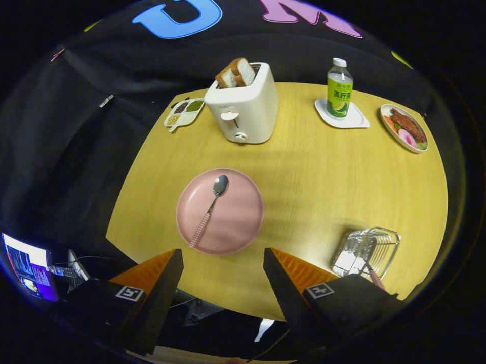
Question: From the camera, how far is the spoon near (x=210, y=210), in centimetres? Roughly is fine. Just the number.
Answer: 36

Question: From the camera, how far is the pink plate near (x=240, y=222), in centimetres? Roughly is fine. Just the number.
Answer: 33

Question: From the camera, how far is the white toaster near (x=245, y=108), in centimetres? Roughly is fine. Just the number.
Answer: 29

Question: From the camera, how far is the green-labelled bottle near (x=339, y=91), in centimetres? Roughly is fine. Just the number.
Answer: 27

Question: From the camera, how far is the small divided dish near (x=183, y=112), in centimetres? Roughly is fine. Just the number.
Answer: 57

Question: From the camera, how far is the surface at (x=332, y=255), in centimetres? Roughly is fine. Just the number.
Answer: 26

